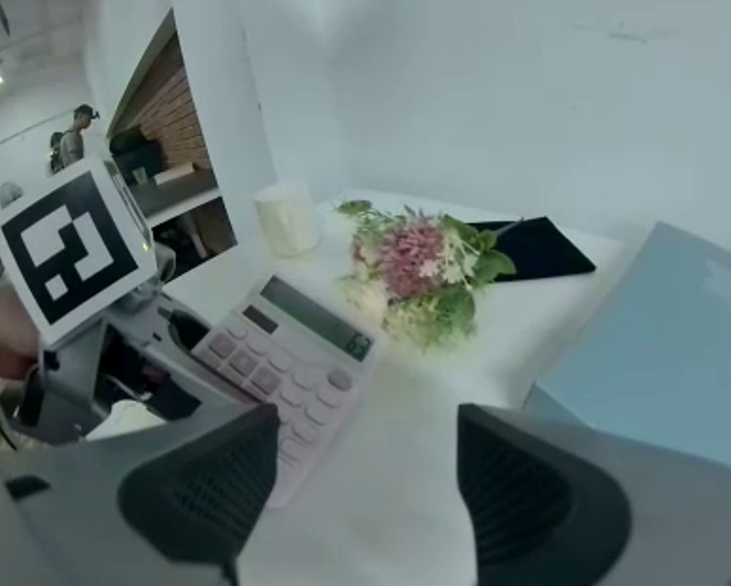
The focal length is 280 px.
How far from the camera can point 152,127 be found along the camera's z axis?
168.7 centimetres

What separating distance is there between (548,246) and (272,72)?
58.7cm

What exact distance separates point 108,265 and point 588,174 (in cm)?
56.0

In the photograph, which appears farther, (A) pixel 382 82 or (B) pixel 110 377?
(A) pixel 382 82

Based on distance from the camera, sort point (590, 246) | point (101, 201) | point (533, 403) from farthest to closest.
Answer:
point (590, 246) > point (533, 403) > point (101, 201)

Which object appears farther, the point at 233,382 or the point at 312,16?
the point at 312,16

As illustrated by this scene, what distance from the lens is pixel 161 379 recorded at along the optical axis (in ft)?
0.47

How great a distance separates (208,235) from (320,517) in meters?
2.04

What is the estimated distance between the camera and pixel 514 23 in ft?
0.95

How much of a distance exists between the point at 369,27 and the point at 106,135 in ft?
15.68

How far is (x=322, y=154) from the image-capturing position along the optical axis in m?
0.62

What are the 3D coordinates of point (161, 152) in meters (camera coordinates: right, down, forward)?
(-1.618, -1.078, 1.793)

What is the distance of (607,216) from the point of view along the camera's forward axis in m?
0.37

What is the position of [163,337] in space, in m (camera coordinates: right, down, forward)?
(-0.114, 0.027, 0.142)

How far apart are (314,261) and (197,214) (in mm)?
1821

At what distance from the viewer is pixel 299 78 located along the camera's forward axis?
0.50m

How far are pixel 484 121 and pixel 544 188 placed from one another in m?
0.15

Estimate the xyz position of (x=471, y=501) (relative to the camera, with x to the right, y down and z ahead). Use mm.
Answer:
(34, 68, 80)

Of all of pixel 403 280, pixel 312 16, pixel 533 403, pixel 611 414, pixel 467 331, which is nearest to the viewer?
pixel 611 414

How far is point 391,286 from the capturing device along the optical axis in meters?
0.24

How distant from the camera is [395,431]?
0.671 feet

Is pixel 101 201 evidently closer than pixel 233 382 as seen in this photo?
Yes

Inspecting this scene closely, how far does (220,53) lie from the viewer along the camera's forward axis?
18.19 inches
